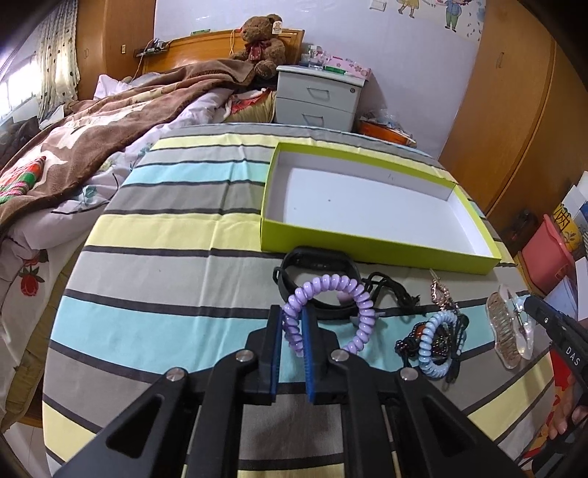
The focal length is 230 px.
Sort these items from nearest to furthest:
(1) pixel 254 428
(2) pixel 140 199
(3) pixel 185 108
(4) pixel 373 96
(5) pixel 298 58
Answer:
(1) pixel 254 428 → (2) pixel 140 199 → (3) pixel 185 108 → (5) pixel 298 58 → (4) pixel 373 96

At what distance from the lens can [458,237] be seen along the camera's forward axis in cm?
23.9

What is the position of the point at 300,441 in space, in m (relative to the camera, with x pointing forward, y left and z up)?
(0.099, -0.005, -0.110)

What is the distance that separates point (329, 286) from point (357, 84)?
3.301ft

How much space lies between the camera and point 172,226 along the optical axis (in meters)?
0.191

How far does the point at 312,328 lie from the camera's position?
0.303 ft

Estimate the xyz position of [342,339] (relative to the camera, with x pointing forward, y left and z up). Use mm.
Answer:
(145, -36, -59)

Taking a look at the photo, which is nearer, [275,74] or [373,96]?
[275,74]

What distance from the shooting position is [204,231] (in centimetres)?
19.1

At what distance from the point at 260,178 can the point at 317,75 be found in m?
0.876

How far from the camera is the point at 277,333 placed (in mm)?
90

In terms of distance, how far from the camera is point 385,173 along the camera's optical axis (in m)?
0.276

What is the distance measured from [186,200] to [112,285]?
4.55 inches

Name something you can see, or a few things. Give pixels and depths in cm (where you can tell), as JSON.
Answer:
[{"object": "striped table", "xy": [165, 265], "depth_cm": 16.4}, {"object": "purple spiral hair tie", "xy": [342, 287]}, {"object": "empty lime-green box", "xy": [368, 245], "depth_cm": 17.1}, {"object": "black band", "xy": [316, 259]}, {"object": "brown blanket", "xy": [92, 136]}]

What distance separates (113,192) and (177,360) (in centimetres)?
43.7

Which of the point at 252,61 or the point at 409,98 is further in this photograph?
the point at 409,98

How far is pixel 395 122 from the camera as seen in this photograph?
1.119 metres

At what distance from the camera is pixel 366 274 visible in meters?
0.184
